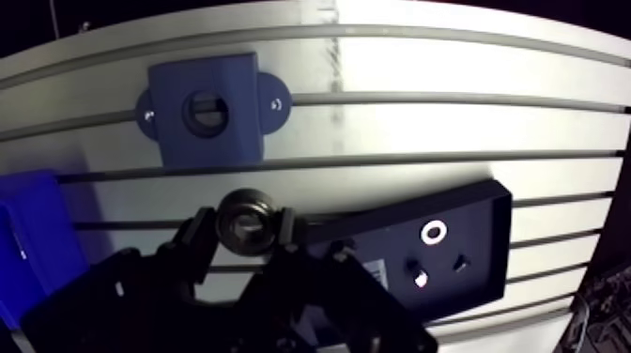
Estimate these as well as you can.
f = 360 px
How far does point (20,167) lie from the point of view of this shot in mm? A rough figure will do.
266 millimetres

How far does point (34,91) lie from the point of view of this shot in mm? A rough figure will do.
238 millimetres

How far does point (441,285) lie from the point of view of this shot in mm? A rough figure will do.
334 millimetres

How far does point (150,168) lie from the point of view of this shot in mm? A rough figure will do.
282 millimetres

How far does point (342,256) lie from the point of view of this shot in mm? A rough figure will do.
127 millimetres

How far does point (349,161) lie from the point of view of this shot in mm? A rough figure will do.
288 millimetres

